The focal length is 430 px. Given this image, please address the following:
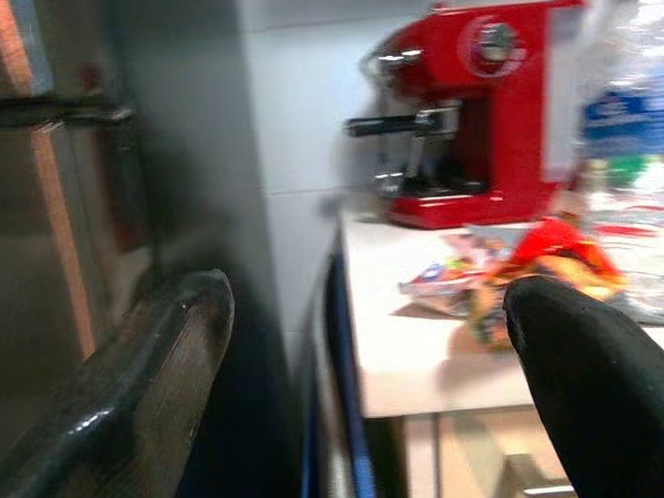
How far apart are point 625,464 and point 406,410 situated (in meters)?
0.210

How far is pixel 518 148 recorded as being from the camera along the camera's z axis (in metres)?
0.562

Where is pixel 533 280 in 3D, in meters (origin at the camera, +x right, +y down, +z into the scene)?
(0.044, 0.007, 0.093)

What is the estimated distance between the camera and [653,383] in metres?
0.058

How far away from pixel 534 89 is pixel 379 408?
47.4 centimetres

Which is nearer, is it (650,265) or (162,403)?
(162,403)

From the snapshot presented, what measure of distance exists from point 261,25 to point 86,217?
0.643 metres

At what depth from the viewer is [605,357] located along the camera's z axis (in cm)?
6.5

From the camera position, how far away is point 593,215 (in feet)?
0.860

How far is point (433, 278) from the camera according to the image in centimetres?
28.5

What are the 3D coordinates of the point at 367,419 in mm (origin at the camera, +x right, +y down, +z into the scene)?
(26, 124, 309)

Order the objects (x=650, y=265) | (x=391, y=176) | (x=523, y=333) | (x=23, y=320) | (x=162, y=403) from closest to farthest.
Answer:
(x=162, y=403)
(x=523, y=333)
(x=23, y=320)
(x=650, y=265)
(x=391, y=176)

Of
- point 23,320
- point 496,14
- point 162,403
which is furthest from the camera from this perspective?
point 496,14

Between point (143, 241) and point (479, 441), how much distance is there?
25.1 centimetres

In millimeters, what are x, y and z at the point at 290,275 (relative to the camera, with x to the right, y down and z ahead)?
(-79, 52, 822)

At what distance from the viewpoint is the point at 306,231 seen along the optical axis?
80.8 centimetres

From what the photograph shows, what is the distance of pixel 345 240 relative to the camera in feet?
1.907

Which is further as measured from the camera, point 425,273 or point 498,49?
point 498,49

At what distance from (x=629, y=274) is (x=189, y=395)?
0.913 ft

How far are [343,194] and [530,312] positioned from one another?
717mm

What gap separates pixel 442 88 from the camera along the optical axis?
550 mm

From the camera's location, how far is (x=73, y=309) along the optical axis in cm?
21.9

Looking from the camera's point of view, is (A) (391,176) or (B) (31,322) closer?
(B) (31,322)
